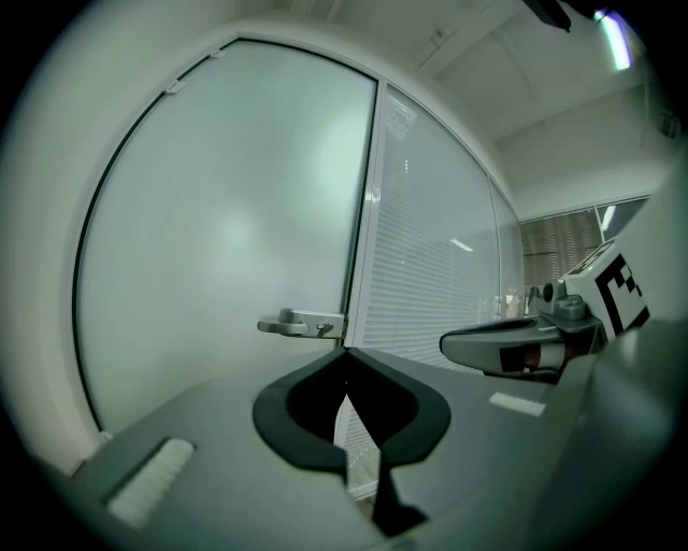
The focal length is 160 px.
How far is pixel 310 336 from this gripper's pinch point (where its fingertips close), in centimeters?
31.5

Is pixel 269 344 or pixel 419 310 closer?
pixel 269 344

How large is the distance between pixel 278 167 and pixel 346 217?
0.776 ft

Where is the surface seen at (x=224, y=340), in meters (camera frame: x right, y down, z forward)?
(-0.278, 0.152, 0.308)

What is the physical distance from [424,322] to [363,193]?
0.507m

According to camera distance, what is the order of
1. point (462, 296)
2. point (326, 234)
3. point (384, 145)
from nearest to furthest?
point (326, 234), point (384, 145), point (462, 296)

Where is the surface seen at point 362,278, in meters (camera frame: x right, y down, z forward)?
(0.049, 0.010, 0.448)

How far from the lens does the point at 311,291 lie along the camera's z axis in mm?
404

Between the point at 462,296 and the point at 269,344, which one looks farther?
the point at 462,296

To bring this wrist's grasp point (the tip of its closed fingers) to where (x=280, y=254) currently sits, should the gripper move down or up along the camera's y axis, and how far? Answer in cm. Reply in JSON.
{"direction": "up", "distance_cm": 10.2}

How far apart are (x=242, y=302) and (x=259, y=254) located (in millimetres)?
119

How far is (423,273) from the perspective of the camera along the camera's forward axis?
1.878 ft

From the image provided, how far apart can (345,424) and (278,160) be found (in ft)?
2.666

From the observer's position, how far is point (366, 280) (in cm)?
45.2

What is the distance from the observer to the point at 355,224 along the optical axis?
460 millimetres

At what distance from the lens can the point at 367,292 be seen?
1.483 ft

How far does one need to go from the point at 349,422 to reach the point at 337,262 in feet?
1.670

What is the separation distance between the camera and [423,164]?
2.042 ft

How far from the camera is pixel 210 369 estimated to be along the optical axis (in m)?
0.285

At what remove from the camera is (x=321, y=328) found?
1.322ft

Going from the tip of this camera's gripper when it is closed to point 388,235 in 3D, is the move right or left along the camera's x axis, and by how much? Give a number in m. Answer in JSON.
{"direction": "right", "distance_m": 0.132}

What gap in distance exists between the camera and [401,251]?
1.727ft

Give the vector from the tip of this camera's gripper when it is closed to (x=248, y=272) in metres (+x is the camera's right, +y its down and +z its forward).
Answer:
(-0.230, -0.057, 0.233)

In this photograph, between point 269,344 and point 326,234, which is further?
point 326,234

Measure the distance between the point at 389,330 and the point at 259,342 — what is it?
0.377m

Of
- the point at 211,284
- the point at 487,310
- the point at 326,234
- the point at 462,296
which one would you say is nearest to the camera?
the point at 211,284

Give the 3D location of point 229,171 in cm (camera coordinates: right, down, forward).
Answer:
(-29.5, -26.3, 32.2)
